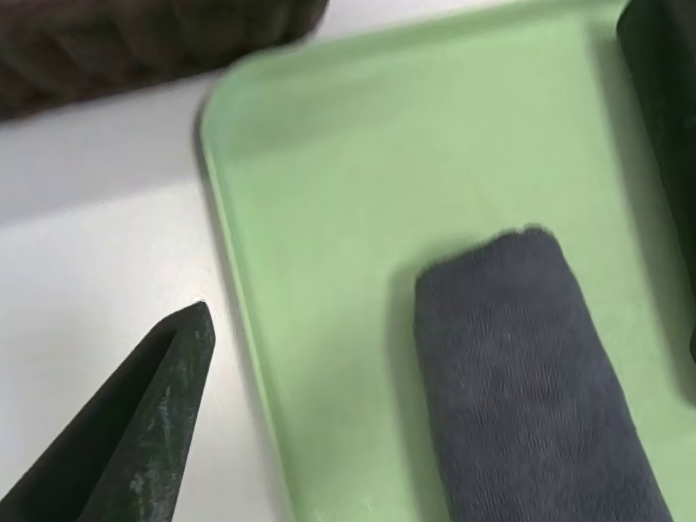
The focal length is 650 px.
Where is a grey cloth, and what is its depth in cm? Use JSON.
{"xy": [556, 503], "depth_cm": 21.0}
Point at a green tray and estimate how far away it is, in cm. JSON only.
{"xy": [400, 140], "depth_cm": 28.4}
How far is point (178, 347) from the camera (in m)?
0.104
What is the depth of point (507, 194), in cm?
27.9
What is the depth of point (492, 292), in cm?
22.3
